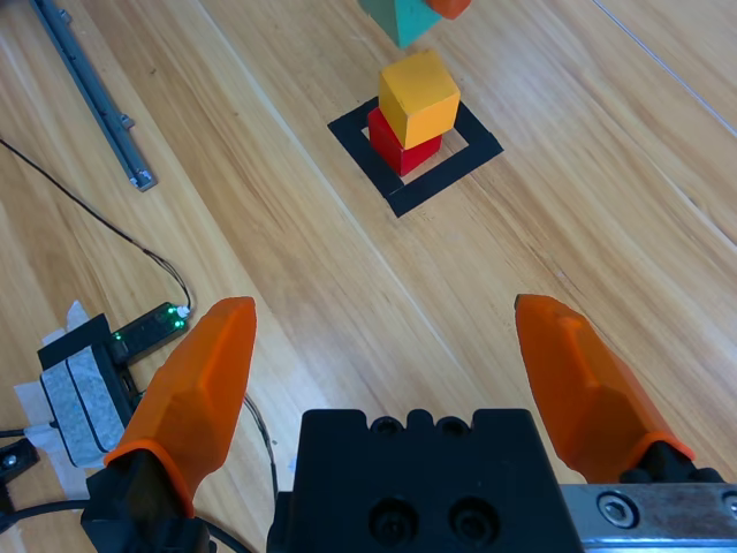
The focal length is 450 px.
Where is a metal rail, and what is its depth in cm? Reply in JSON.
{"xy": [96, 97], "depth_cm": 37.7}
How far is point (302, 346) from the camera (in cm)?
32.7
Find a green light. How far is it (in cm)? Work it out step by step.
Position in the image: (151, 328)
Endpoints: (113, 353), (189, 309)
Size in pixels = sqrt((189 - 113)^2 + (353 - 309)^2) = 88 px
True size ≈ 6.1 cm
Depth = focal length * true size / size in pixels = 450 * 6.1 / 88 = 31.2 cm
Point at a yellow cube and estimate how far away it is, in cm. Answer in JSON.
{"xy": [420, 97], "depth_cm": 28.3}
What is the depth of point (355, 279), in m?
0.338
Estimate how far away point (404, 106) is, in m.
0.282
